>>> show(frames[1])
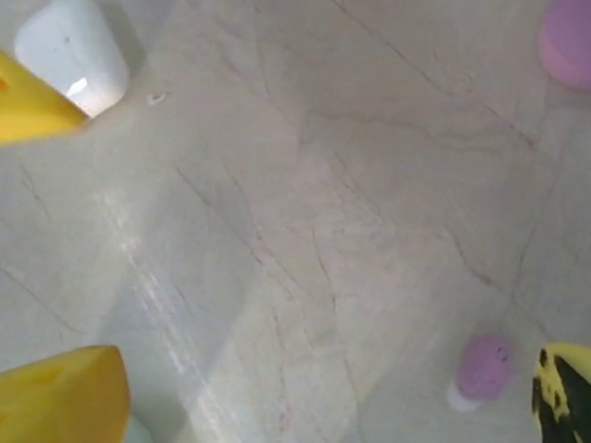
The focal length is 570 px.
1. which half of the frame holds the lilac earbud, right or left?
right
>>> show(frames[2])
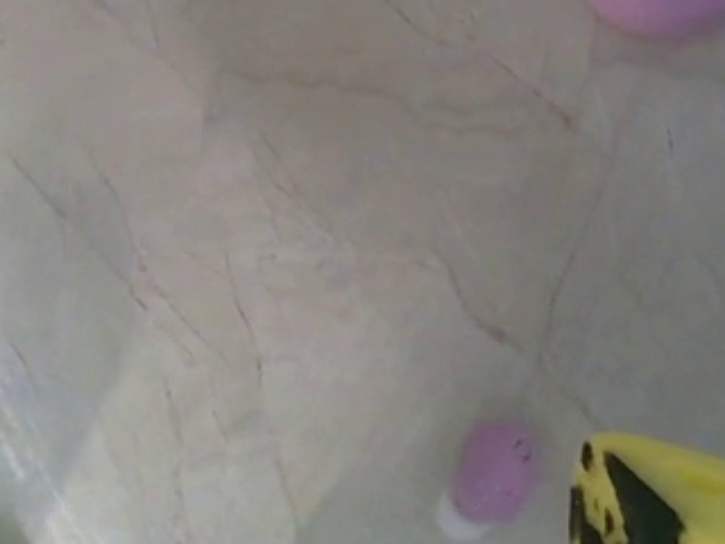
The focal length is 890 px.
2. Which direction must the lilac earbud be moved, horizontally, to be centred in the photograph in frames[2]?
left
